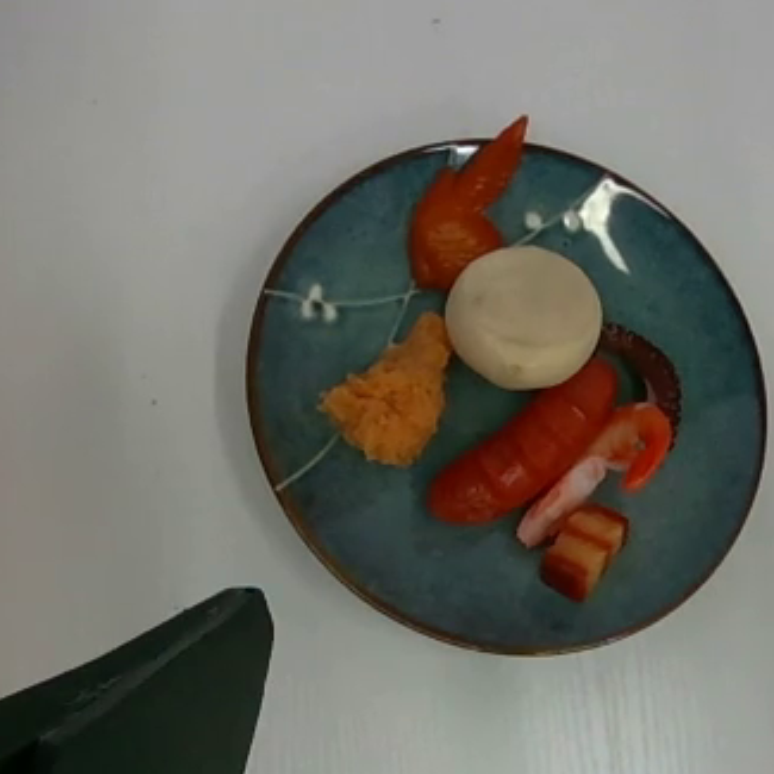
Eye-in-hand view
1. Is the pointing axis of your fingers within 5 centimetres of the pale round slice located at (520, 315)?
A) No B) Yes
A)
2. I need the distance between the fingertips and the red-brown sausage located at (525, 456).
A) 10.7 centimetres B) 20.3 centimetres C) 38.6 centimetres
B)
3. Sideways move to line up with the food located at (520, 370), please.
0.4 centimetres to the left.
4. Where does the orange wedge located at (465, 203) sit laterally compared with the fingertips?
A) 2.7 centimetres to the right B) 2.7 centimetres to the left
B)
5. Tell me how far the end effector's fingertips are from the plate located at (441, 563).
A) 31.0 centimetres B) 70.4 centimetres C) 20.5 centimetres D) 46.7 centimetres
C)
